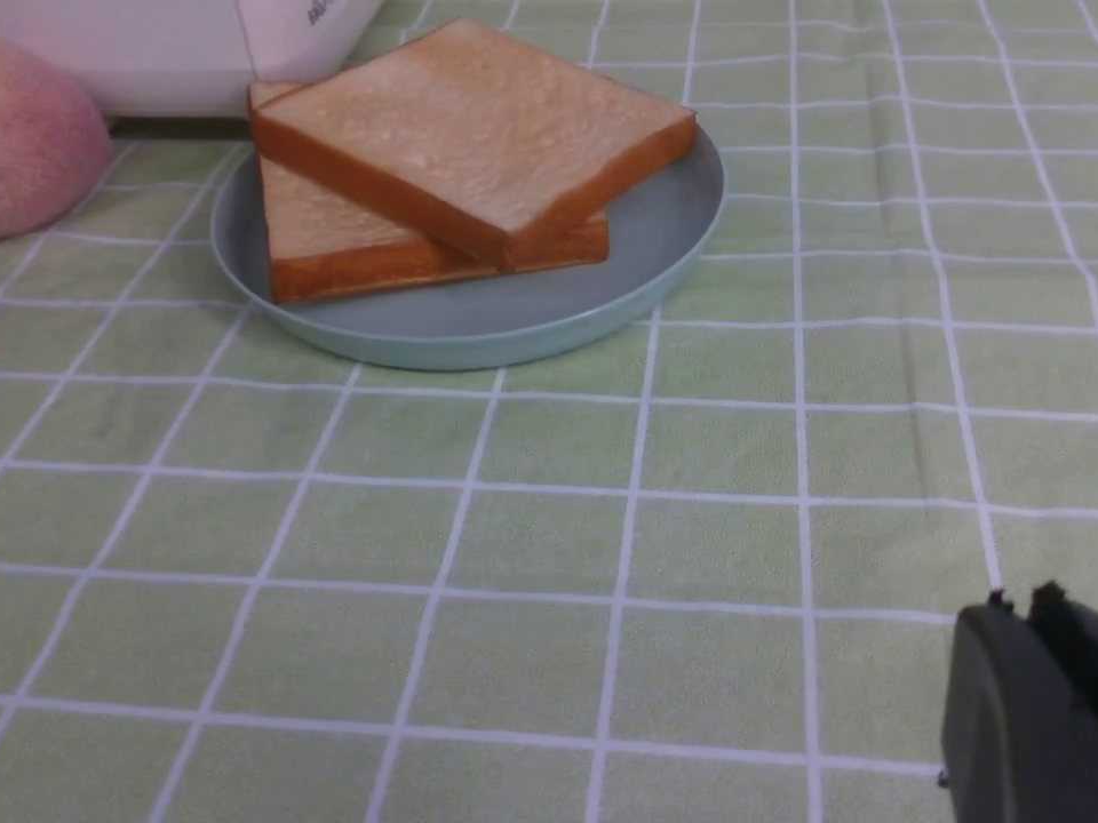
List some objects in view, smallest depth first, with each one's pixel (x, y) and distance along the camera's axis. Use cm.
- bread slice: [321, 242], 34.4 cm
- bread slice: [488, 144], 36.4 cm
- gray plate: [659, 229], 38.5 cm

